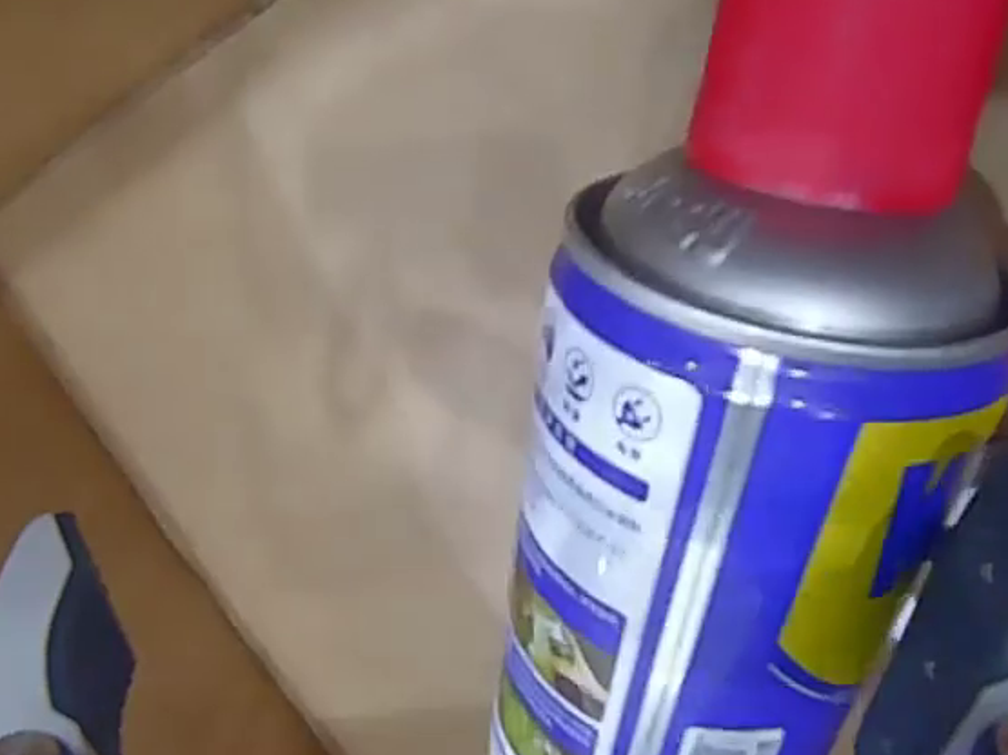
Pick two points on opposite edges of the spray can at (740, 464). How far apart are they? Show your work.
Physical size ~ 5.5 cm
Endpoints: (532, 438), (961, 493)
Size in pixels = sqrt((961 - 532)**2 + (493 - 438)**2) = 433 px
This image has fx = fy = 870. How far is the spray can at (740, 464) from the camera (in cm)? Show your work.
Distance = focal length * physical size / size in pixels = 870 * 5.5 / 433 = 11.1 cm
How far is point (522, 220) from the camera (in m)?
0.166
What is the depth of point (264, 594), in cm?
25.5
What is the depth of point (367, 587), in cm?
23.8
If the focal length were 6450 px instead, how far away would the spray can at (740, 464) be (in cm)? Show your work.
Distance = focal length * physical size / size in pixels = 6450 * 5.5 / 433 = 81.9 cm
